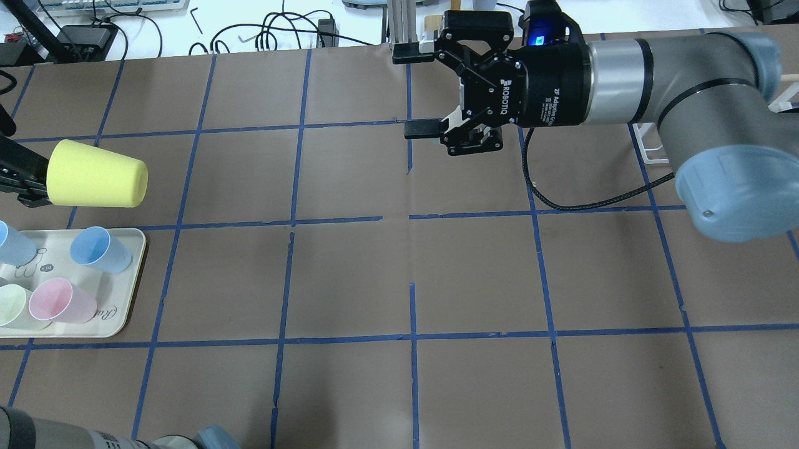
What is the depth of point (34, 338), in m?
0.817
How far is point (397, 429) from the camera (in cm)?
72.1
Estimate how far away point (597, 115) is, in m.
0.394
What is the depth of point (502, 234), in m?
0.862
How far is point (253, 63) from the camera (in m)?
1.085
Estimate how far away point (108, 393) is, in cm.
77.1
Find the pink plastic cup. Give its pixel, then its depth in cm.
(60, 300), 81.0 cm
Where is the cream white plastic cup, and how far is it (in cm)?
(15, 313), 77.2 cm
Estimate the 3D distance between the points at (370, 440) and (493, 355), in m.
0.252
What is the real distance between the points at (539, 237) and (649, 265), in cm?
20.5
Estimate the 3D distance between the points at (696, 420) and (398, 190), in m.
0.655
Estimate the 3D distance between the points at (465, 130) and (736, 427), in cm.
68.5
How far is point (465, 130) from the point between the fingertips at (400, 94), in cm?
7.5
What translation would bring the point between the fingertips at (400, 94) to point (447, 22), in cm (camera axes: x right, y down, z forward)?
3.9, -3.9, -6.8
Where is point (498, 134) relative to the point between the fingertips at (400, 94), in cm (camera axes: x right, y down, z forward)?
10.3, 3.4, 2.8
